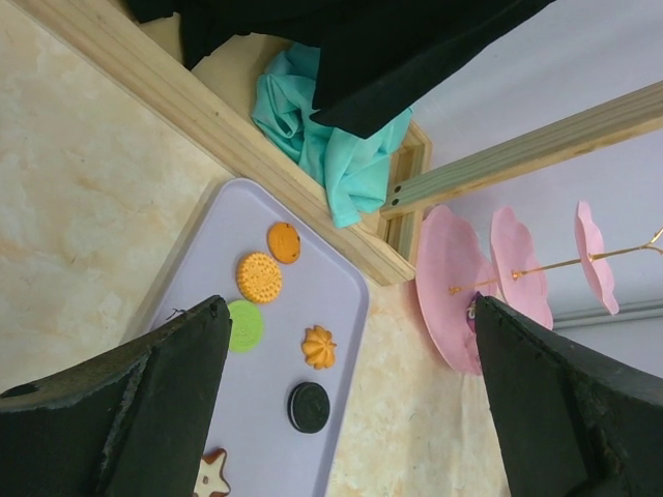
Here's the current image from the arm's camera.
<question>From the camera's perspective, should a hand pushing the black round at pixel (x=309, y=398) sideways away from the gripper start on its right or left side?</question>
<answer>Right</answer>
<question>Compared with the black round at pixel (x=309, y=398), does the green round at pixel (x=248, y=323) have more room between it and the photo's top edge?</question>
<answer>No</answer>
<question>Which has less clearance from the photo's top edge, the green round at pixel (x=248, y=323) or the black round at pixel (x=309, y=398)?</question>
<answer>The green round</answer>
